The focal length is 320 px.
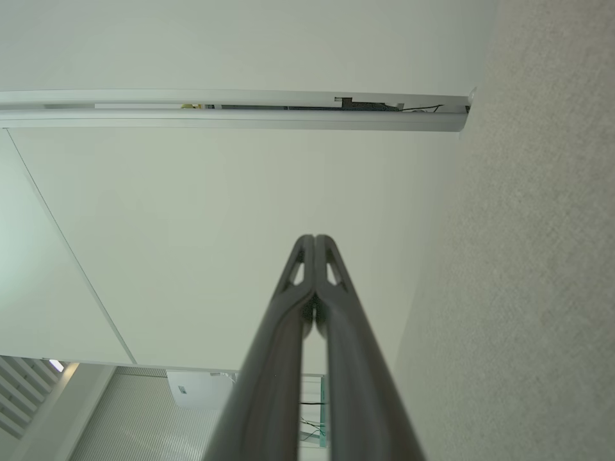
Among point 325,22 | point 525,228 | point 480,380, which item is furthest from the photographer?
point 325,22

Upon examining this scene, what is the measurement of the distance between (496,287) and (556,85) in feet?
0.485

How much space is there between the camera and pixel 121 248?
2.890ft

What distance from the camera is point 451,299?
342mm

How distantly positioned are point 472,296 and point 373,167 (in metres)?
0.452

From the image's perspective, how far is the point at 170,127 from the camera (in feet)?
2.195

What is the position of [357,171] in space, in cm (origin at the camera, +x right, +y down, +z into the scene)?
(11.2, -13.3, 70.1)

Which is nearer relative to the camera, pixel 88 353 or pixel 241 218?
pixel 241 218

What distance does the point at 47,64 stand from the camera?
2.005 feet

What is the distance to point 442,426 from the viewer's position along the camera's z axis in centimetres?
35.5

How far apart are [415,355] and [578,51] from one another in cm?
43.2

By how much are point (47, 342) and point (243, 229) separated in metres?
0.996

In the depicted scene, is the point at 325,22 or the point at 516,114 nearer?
the point at 516,114

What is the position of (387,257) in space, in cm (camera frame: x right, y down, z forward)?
(21.5, 7.0, 84.3)

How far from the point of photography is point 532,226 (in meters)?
0.203

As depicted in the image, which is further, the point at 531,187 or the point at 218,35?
the point at 218,35

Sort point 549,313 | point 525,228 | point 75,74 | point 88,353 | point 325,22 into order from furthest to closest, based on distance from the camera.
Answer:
point 88,353 → point 75,74 → point 325,22 → point 525,228 → point 549,313

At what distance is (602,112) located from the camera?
0.148 metres

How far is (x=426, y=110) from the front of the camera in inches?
24.85

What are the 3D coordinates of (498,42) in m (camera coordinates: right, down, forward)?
(0.167, -0.166, 0.265)

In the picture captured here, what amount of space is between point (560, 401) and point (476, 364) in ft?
0.340

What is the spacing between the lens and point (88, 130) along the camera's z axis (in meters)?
0.685

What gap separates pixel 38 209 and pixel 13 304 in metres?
0.497
